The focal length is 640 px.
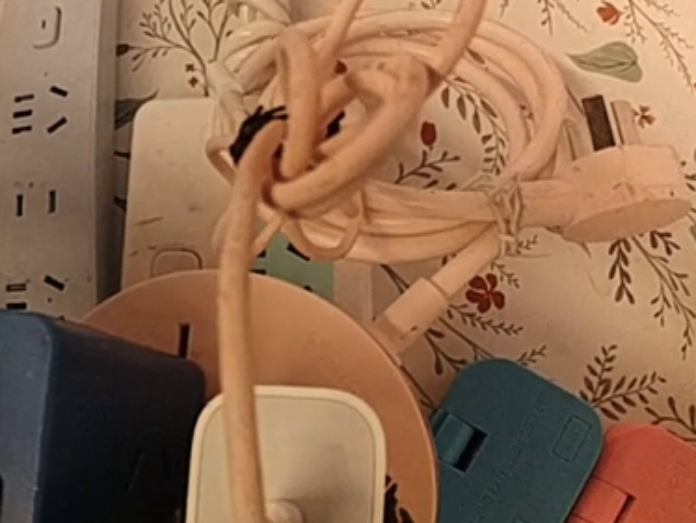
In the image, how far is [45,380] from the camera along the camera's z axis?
0.248 feet

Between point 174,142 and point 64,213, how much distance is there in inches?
1.73

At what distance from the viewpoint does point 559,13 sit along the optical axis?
24.7 cm

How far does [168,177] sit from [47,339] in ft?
0.413

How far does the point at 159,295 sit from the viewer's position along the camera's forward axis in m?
0.127

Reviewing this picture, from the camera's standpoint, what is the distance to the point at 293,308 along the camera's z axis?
12.4cm

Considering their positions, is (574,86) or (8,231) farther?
(574,86)

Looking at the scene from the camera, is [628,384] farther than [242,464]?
Yes

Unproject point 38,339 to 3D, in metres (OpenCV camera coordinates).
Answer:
(-0.041, 0.011, 0.077)

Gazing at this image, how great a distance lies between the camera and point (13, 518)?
0.071 meters

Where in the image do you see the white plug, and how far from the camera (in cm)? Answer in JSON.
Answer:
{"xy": [285, 490], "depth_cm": 8.3}

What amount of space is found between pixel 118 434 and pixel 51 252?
0.123m

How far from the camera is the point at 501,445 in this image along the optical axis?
196 millimetres

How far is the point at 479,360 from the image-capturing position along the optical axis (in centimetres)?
21.7

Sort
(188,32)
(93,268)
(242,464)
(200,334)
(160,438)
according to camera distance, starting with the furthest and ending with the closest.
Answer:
1. (188,32)
2. (93,268)
3. (200,334)
4. (160,438)
5. (242,464)

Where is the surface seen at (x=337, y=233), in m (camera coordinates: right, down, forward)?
(-0.002, -0.007, 0.151)

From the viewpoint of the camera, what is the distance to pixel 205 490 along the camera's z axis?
8.3 cm
